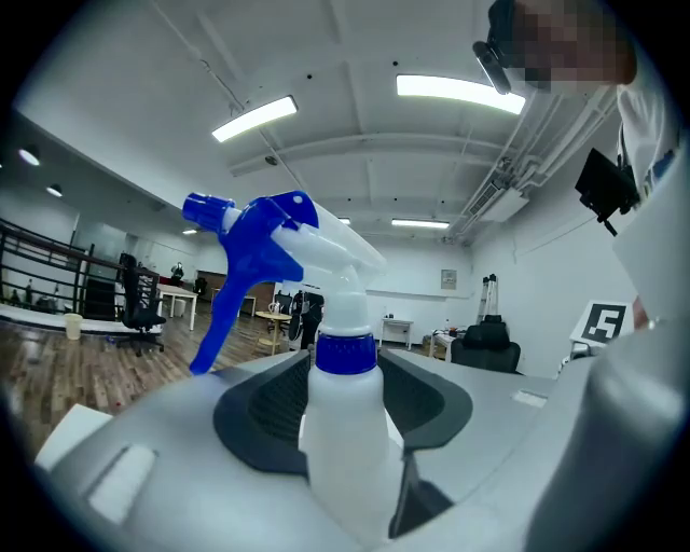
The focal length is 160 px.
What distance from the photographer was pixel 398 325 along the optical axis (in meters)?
4.08

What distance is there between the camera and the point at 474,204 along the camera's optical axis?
2.25 meters

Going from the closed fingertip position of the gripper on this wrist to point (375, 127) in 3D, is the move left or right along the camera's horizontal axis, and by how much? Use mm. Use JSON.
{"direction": "right", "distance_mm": 443}

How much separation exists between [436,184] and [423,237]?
171.8 centimetres

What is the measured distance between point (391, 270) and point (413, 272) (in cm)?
57.8

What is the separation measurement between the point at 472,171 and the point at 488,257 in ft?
6.45

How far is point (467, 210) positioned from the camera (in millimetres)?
2728

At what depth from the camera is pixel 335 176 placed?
291.1cm

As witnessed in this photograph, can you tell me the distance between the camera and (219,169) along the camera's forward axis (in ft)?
8.14

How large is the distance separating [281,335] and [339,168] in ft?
12.62

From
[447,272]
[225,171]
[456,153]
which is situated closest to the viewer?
[456,153]

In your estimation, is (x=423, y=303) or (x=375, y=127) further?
(x=423, y=303)

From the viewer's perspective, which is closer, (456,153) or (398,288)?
(456,153)

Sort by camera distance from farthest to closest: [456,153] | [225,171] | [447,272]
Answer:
[447,272] → [225,171] → [456,153]

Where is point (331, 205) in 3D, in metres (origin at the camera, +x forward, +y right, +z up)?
(3.849, -0.320, 1.690)

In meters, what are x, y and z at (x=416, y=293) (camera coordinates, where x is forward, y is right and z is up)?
(4.026, 1.884, -0.532)

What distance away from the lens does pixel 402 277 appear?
13.729 ft

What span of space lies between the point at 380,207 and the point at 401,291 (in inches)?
86.37

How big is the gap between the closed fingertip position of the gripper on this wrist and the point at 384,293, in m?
4.32

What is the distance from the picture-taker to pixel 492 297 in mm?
2637

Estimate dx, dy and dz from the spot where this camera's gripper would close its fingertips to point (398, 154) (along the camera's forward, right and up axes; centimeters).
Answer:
(191.6, 78.7, 181.0)

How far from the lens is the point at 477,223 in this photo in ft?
10.03

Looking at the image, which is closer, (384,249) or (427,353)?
(427,353)

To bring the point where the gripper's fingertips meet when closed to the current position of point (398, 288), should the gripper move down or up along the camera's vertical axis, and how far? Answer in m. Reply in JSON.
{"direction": "down", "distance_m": 0.342}

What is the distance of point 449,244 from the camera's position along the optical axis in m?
4.00

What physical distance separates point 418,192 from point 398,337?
351.4cm

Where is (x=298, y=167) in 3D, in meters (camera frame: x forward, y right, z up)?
(2.775, -0.899, 2.059)
